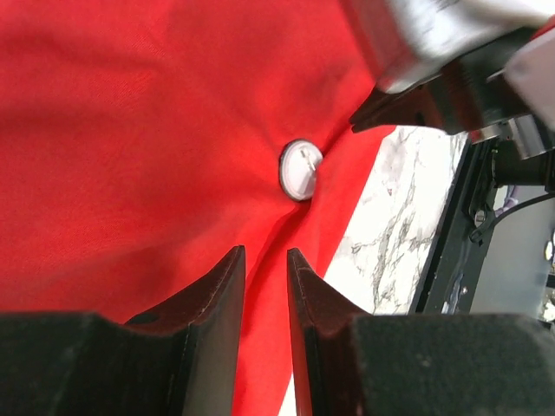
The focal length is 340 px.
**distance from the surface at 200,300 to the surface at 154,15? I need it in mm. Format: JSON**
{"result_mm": 126}

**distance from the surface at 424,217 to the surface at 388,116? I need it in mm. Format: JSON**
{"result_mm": 214}

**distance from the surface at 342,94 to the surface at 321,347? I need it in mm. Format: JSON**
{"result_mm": 245}

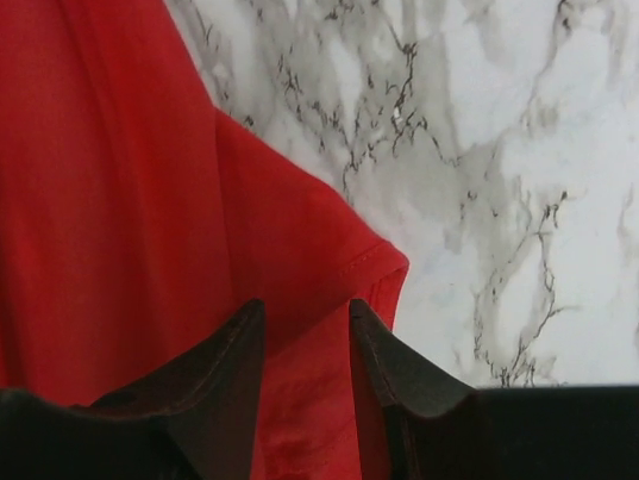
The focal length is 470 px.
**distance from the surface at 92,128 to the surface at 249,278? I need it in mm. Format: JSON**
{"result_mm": 63}

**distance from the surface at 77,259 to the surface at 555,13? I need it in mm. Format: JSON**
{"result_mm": 182}

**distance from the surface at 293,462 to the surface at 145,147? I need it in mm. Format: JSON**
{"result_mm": 122}

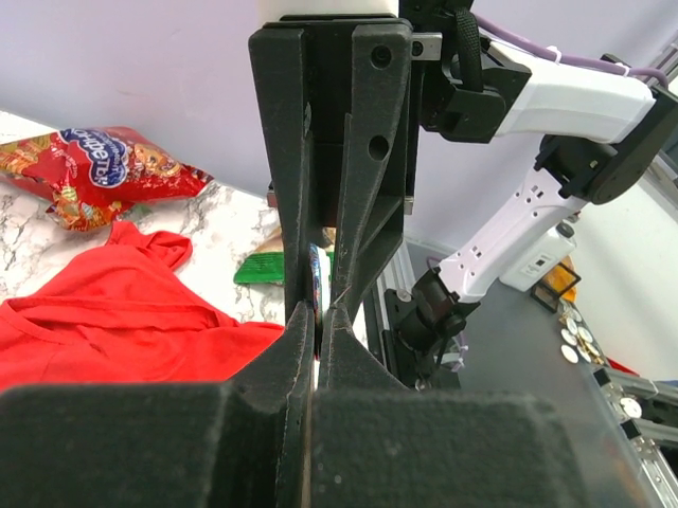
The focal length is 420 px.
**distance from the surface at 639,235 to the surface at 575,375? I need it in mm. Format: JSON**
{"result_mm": 1263}

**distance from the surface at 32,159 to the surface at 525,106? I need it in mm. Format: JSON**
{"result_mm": 556}

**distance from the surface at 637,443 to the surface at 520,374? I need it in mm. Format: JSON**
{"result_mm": 257}

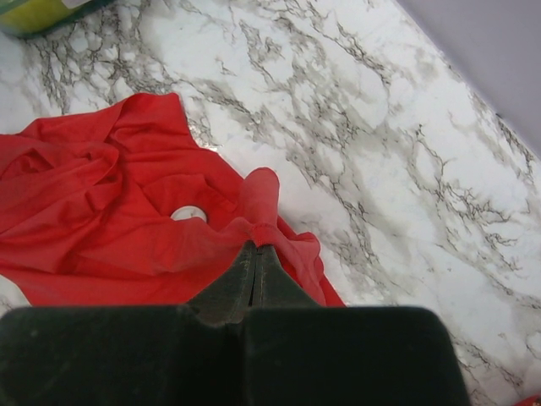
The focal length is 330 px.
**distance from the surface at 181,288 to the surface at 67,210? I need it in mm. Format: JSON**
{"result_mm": 143}

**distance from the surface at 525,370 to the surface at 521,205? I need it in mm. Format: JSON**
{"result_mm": 182}

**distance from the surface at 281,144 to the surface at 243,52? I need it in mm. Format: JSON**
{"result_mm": 127}

